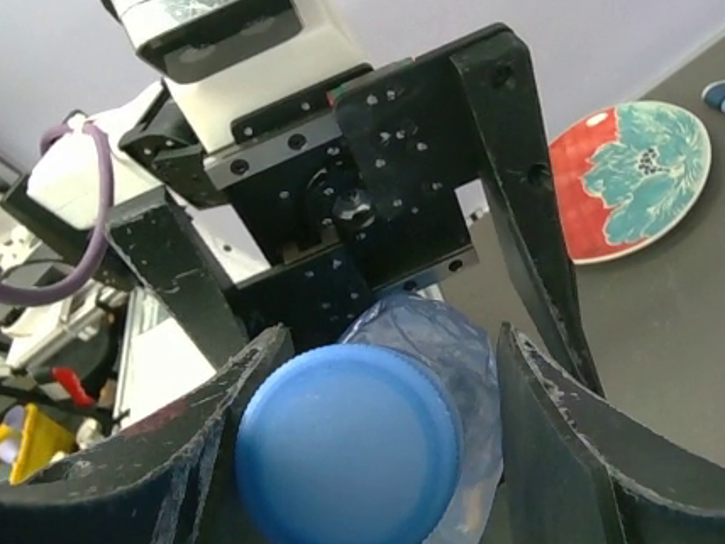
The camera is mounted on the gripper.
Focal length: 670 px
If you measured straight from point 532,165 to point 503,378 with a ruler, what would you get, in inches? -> 3.7in
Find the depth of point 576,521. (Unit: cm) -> 7.7cm
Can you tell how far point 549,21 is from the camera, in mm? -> 755mm
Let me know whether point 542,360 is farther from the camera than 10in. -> No
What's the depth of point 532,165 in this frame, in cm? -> 20.2cm
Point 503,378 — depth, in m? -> 0.131m
